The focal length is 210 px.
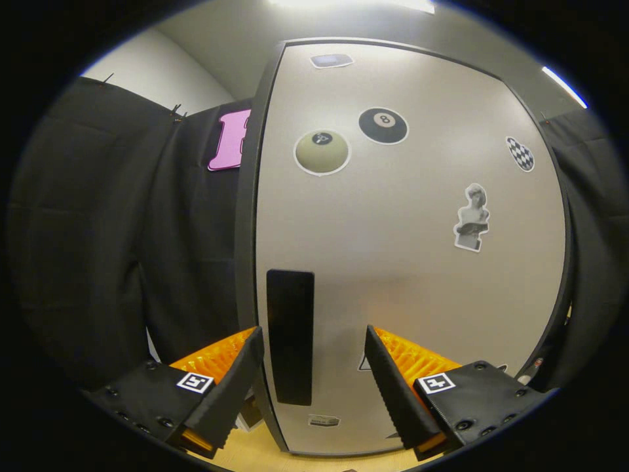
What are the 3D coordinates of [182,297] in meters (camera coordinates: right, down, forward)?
(-0.505, 0.260, 0.675)

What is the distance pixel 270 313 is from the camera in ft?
0.519

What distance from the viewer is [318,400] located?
0.492 ft

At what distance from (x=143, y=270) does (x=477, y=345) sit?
41.40 inches

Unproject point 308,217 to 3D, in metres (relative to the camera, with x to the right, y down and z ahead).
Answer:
(-0.004, -0.016, 0.160)

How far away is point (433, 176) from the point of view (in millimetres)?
150

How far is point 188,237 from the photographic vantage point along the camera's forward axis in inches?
27.42

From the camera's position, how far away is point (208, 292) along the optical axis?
0.663 meters

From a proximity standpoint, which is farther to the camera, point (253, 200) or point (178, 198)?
point (178, 198)

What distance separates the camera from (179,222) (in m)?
0.709

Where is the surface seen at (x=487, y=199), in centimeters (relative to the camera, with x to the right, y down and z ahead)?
(15.2, -3.9, 14.3)

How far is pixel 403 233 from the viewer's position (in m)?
0.152

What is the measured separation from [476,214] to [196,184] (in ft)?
2.802

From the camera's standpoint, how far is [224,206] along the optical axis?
68.8 centimetres

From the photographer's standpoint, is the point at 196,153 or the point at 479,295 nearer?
the point at 479,295

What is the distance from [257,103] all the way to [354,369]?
302 mm

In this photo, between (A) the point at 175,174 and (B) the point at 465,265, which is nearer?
(B) the point at 465,265

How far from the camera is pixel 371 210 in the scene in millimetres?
155

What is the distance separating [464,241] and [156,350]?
1.159 m

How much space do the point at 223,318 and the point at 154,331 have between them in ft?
1.380

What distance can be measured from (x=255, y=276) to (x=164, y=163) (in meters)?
0.976
